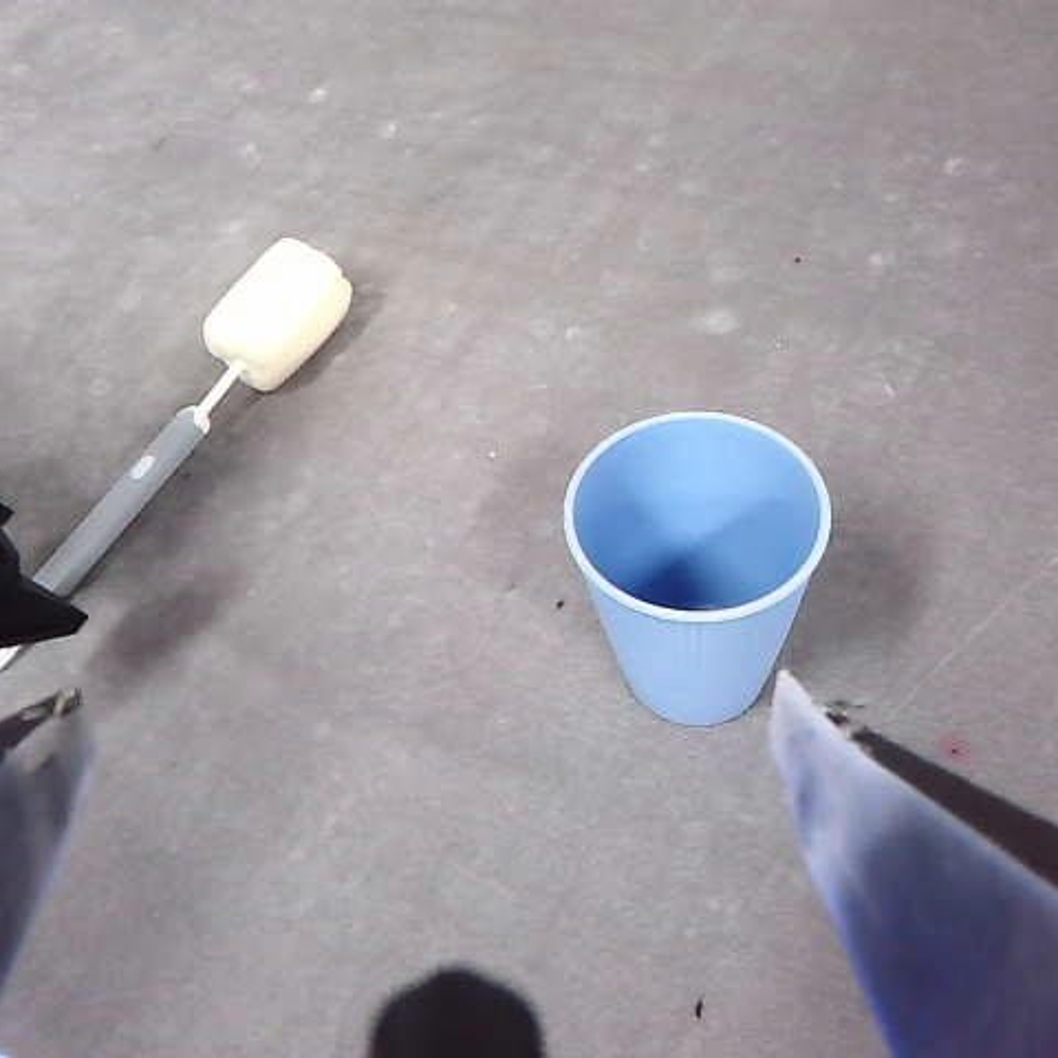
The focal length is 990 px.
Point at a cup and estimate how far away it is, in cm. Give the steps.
Position in the image: (695, 508)
Edge pixels: (655, 417), (766, 679)
Apparent size = √((766 − 655)² + (679 − 417)²) = 285 px
True size ≈ 10.2 cm
Depth = focal length × true size ÷ apparent size = 990 × 10.2 ÷ 285 = 35.4 cm
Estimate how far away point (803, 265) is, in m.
0.517
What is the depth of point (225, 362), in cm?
53.8
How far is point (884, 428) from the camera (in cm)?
44.8
